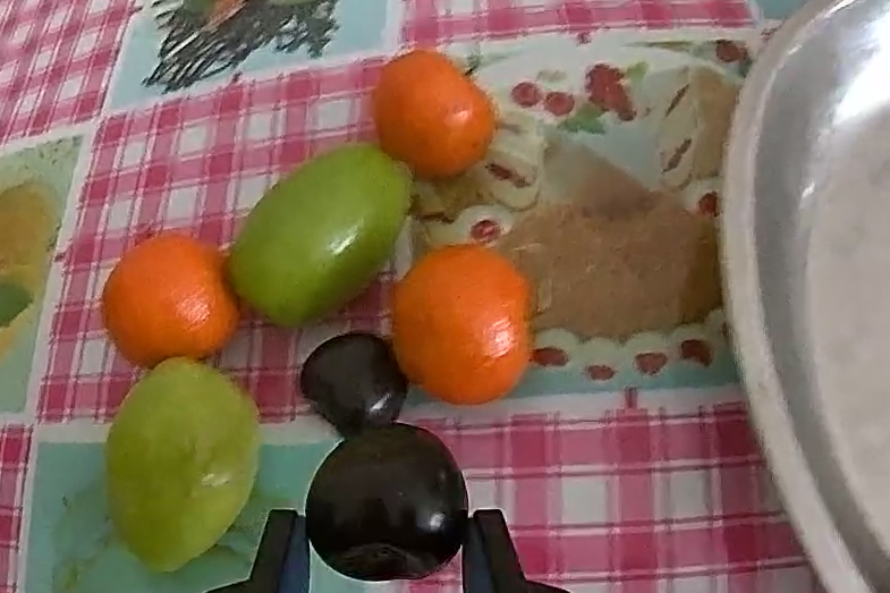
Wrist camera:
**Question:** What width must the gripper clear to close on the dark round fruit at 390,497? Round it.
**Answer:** 1 inch

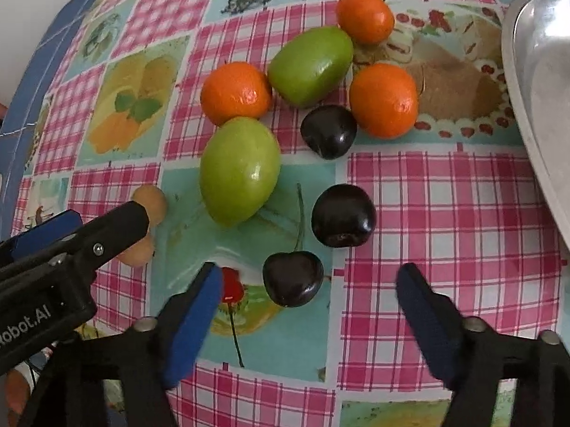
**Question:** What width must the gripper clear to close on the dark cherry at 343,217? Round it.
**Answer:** 1 inch

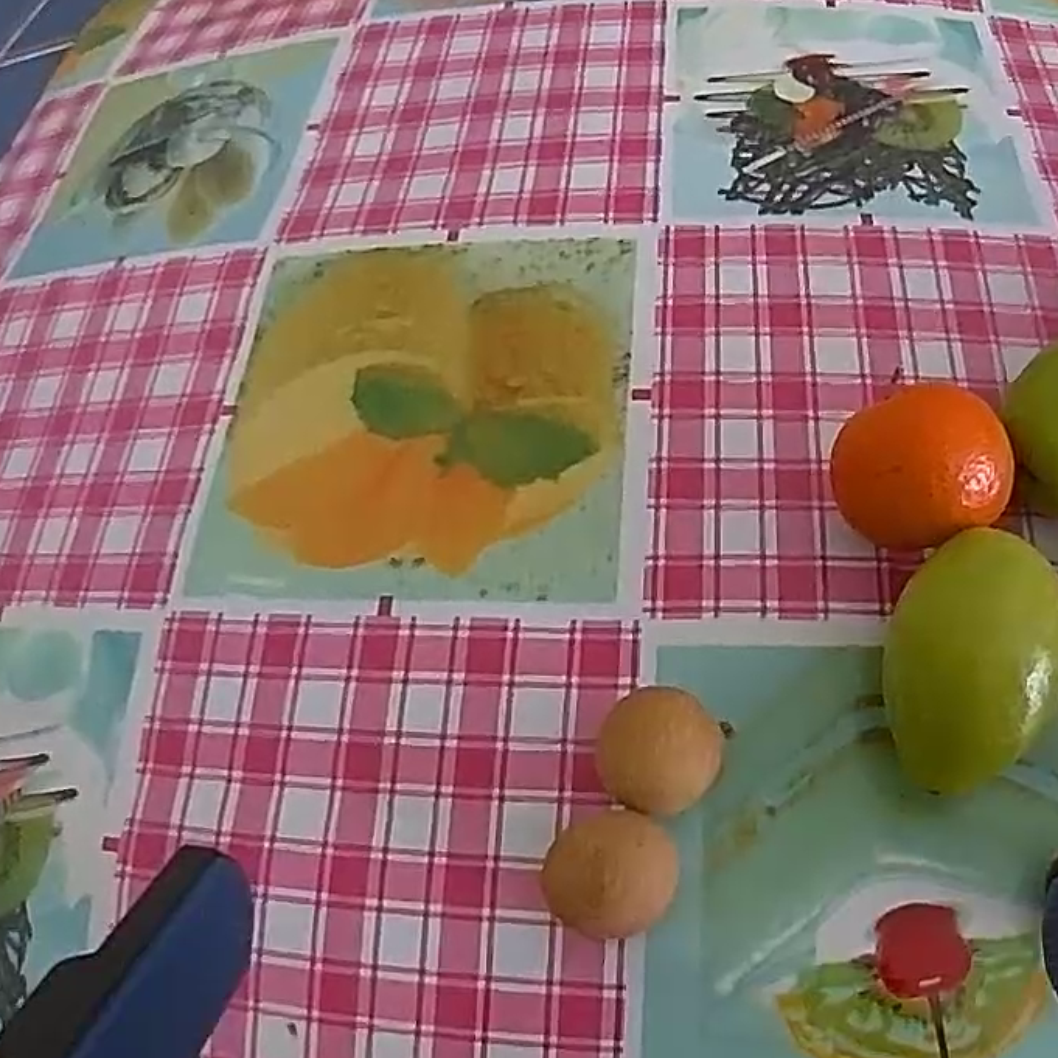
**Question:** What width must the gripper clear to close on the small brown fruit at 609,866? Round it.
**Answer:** 1 inch

